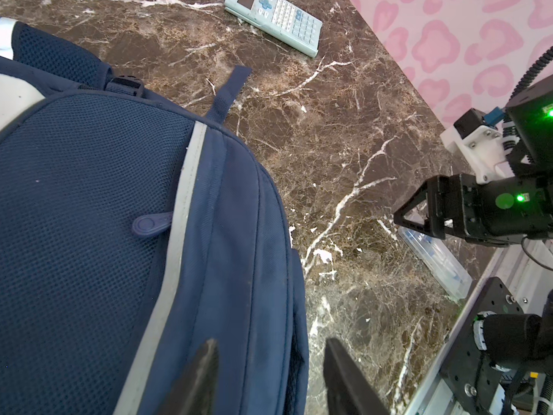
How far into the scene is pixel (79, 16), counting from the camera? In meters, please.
about 0.298 m
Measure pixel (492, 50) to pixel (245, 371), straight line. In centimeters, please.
about 64.2 cm
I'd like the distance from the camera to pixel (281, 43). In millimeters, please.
about 421 mm
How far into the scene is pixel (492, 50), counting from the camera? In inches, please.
about 18.7 in
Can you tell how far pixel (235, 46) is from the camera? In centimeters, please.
about 37.9 cm
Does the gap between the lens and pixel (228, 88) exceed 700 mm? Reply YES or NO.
NO
